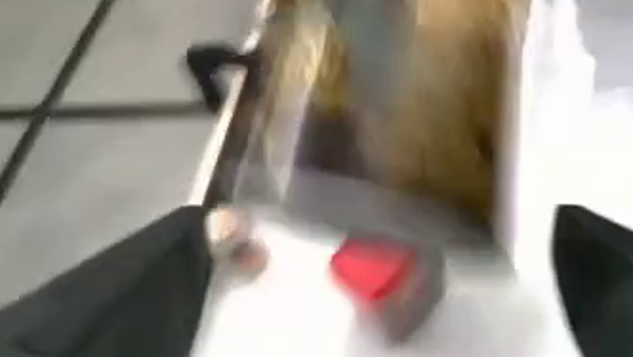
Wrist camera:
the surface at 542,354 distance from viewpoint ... 42.0 centimeters
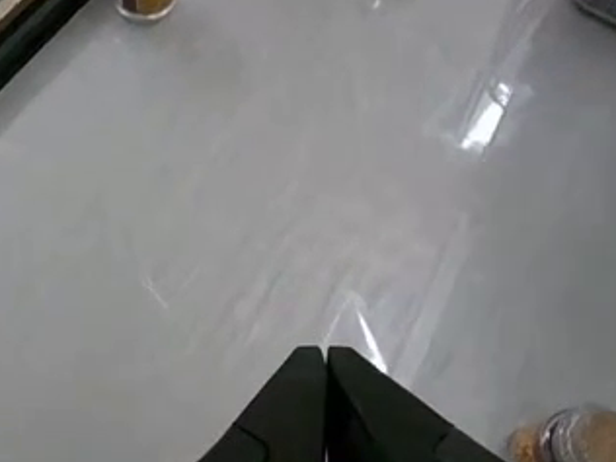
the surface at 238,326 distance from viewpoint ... 33.1 centimeters
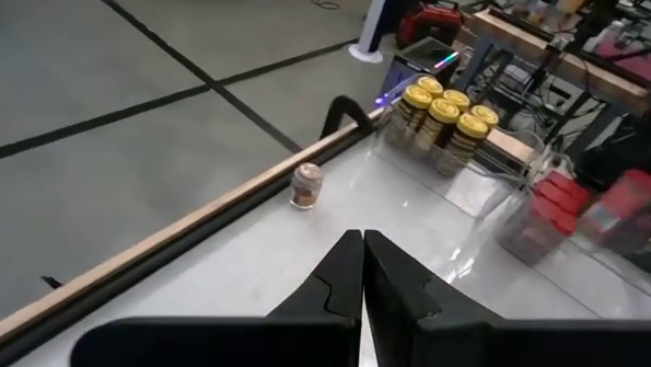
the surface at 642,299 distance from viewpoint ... 53.3 centimeters
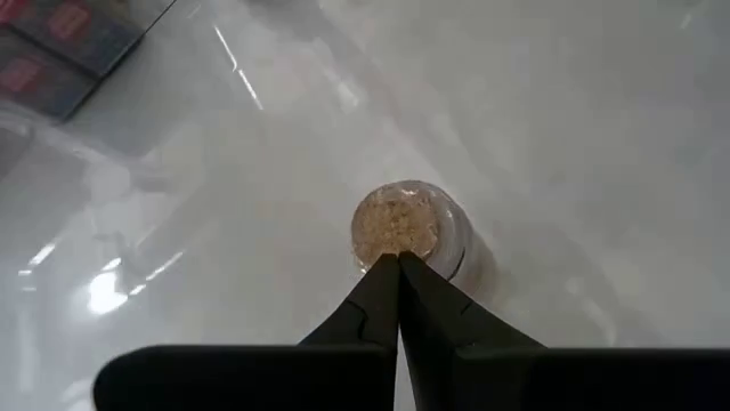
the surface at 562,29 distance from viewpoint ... 17.3 centimeters
